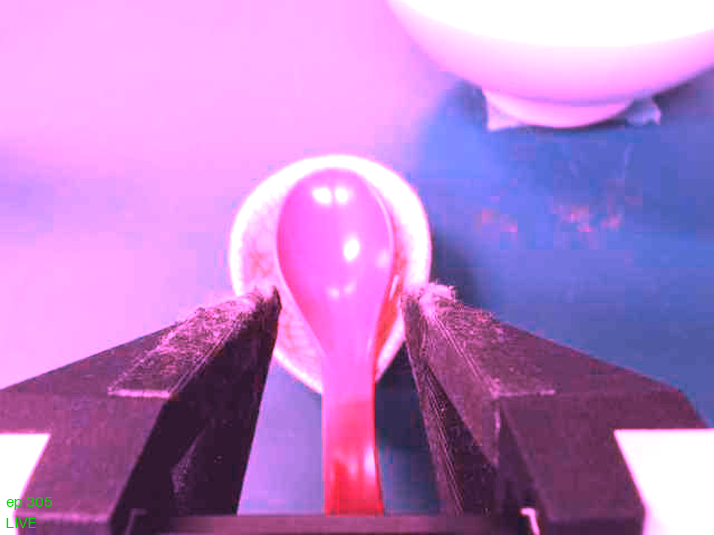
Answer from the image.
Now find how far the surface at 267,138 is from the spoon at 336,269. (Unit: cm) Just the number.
9.7
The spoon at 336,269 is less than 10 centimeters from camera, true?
no
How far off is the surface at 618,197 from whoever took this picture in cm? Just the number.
25.7
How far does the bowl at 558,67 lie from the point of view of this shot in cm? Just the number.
21.9
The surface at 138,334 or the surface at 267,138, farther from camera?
surface at 267,138
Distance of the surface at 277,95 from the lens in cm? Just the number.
31.3
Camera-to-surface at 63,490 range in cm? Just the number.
7.1
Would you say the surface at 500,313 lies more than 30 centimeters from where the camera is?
no
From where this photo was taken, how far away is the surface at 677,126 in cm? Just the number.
27.8
